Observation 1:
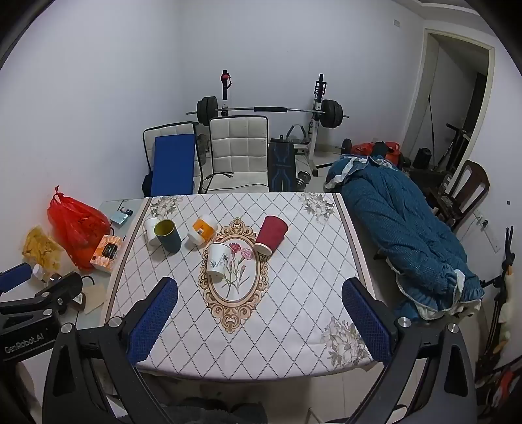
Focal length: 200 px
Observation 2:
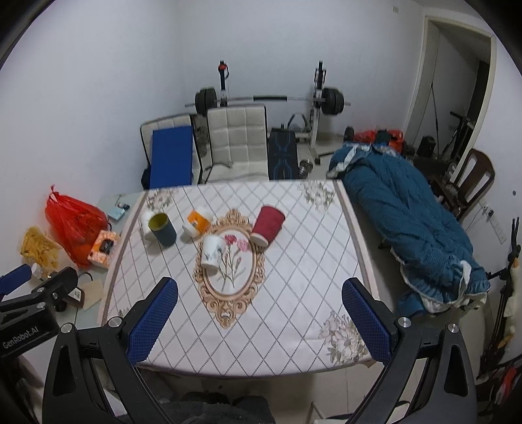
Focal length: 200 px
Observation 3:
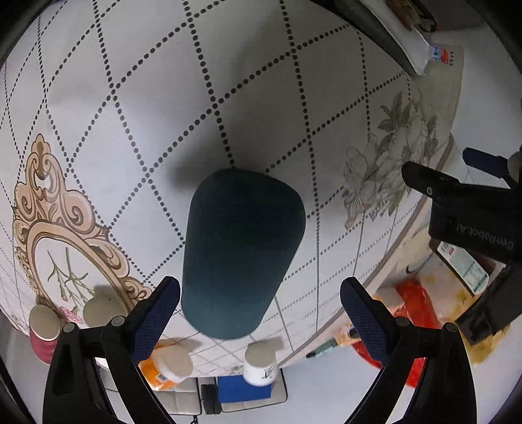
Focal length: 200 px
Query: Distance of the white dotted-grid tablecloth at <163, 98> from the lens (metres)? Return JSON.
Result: {"answer_m": 0.097}
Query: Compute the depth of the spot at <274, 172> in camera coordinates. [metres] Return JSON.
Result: {"answer_m": 0.145}
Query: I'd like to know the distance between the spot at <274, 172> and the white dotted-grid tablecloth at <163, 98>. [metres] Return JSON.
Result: {"answer_m": 0.094}
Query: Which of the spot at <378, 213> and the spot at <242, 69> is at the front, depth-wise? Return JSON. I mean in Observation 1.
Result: {"answer": "spot at <378, 213>"}
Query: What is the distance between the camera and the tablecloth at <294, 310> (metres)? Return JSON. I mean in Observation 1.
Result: {"answer_m": 0.529}
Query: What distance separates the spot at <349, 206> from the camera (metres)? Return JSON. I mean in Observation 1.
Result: {"answer_m": 1.588}
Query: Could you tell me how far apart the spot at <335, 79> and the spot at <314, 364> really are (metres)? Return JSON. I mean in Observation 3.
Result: {"answer_m": 1.029}
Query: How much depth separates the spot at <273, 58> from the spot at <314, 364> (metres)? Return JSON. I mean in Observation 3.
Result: {"answer_m": 0.656}
